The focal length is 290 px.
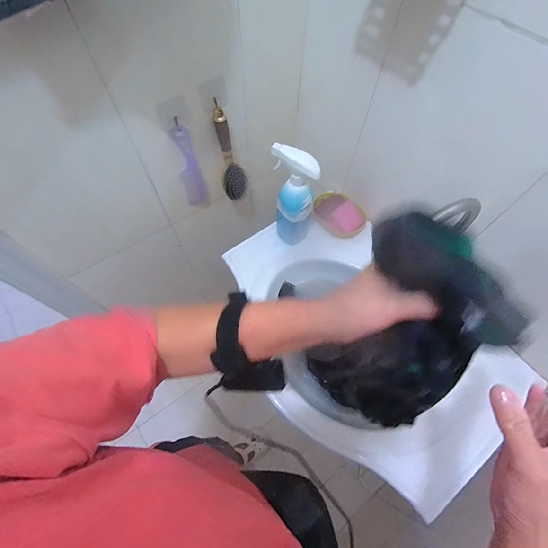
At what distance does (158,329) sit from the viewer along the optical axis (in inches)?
10.79

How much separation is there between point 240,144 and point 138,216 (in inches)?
11.47

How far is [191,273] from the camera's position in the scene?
3.079 feet

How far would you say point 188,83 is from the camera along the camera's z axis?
0.518 m

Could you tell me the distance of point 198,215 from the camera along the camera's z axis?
788mm

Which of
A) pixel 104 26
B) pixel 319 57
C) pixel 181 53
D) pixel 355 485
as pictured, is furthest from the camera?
pixel 355 485

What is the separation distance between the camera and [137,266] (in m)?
0.785

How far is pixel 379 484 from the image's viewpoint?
3.551 ft

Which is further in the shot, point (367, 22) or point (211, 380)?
point (211, 380)

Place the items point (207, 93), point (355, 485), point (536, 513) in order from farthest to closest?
1. point (355, 485)
2. point (207, 93)
3. point (536, 513)

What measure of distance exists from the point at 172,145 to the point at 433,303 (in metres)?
0.557

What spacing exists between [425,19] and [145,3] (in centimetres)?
38.4

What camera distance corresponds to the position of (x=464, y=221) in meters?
0.468

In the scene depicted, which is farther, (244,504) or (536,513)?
(244,504)

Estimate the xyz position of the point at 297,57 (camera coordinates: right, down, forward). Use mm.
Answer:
(51, -461, 623)

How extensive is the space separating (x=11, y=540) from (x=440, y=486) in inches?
22.43

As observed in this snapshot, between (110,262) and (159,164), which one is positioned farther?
(110,262)

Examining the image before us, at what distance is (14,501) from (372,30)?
0.668 metres

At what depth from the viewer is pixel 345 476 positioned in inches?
43.39

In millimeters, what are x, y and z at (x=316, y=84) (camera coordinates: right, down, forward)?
(101, -448, 690)

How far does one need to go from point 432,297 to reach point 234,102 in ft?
1.874

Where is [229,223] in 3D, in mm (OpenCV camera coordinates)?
(-134, -154, 882)

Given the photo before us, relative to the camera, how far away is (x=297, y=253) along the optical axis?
70.4 centimetres
